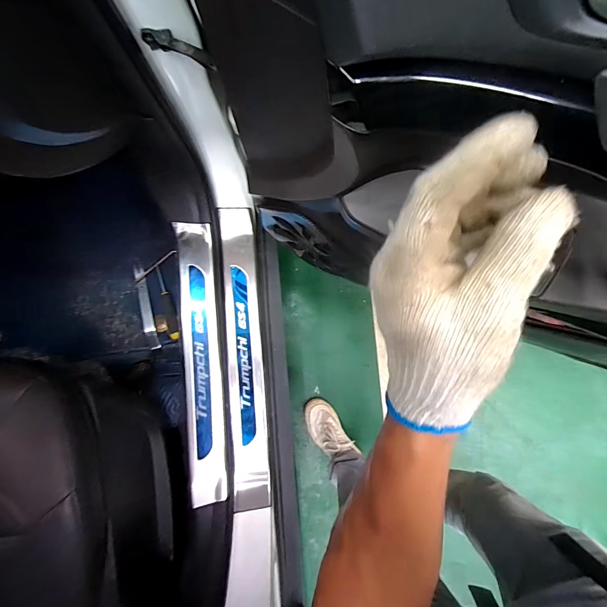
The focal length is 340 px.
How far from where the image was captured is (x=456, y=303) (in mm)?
164

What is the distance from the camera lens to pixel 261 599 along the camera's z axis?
572 mm

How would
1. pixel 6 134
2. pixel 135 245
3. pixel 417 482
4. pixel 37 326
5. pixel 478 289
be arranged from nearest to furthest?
pixel 478 289 < pixel 417 482 < pixel 6 134 < pixel 37 326 < pixel 135 245

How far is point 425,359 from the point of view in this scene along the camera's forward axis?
0.572ft

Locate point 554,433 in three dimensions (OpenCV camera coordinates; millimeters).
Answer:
(838, 435, 1145)

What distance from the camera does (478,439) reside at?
1.140m

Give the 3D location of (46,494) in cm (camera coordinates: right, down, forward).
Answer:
(-32.0, 23.8, 42.7)

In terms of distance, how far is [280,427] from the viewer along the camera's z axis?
2.708 feet

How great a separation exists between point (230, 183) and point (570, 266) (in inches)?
24.10

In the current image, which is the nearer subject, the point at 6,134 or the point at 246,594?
the point at 6,134

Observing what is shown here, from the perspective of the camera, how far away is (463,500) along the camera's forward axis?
744 millimetres

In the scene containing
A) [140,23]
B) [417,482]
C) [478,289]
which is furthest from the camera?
[140,23]

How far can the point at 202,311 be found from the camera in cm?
69.9

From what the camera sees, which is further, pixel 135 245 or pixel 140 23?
pixel 135 245

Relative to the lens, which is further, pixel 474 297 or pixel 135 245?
pixel 135 245

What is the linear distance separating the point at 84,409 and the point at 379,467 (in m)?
0.439

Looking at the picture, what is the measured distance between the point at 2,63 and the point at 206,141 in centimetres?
38.8

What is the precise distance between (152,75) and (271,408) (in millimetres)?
647

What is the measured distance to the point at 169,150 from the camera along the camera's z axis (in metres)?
0.579

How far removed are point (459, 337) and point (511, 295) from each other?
0.030 meters

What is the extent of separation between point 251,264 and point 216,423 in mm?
344

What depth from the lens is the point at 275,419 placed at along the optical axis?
31.71 inches

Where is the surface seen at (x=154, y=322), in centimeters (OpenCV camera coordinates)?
(-33.8, 4.3, 77.8)
